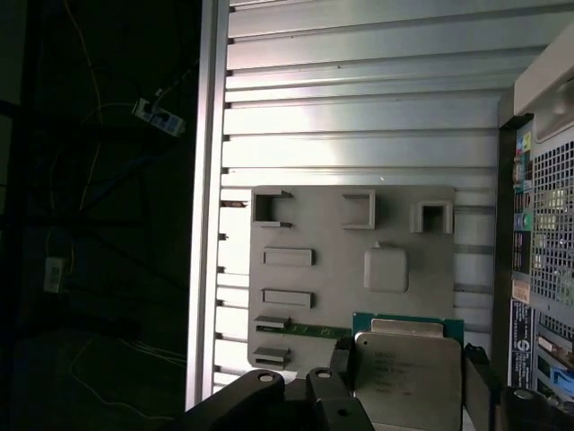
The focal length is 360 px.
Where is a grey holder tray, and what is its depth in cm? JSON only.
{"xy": [305, 301], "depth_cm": 37.7}
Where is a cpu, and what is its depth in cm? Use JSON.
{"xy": [408, 382], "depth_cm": 13.7}
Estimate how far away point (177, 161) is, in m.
1.307
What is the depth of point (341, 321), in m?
0.377
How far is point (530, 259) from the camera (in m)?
0.290
